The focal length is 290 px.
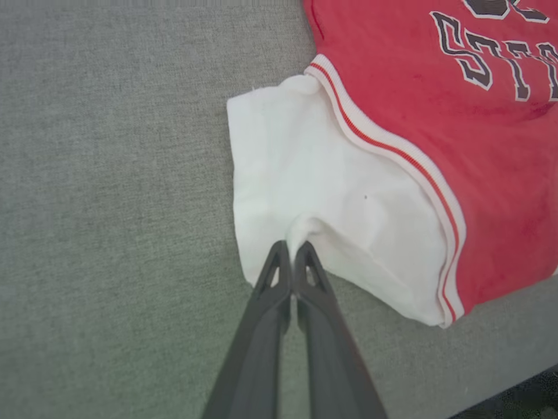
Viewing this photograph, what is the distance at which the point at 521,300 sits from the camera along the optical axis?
14.9 cm

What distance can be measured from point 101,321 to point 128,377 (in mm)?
26

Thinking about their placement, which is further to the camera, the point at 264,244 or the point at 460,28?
the point at 460,28

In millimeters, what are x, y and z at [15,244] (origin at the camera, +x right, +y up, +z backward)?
(-113, -15, -126)

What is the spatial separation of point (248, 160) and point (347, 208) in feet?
0.17

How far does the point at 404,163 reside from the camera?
13.4 centimetres

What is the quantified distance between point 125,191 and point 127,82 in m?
0.06

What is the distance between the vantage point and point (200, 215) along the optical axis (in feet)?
0.44

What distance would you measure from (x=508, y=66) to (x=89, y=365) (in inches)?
11.25

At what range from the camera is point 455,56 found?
16.8 centimetres

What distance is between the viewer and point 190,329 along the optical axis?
0.13m

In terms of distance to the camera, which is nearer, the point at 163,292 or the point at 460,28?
the point at 163,292

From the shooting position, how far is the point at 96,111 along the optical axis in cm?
14.1

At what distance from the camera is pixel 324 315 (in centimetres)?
6.9

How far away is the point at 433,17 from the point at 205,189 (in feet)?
0.62

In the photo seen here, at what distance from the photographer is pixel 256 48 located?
0.16 metres

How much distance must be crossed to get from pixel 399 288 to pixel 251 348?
0.09m

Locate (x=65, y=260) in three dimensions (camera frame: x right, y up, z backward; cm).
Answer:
(-9.2, -2.2, -12.6)

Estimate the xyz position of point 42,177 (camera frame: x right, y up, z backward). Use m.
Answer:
(-0.107, 0.014, -0.132)

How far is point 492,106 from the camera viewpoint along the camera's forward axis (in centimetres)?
16.1
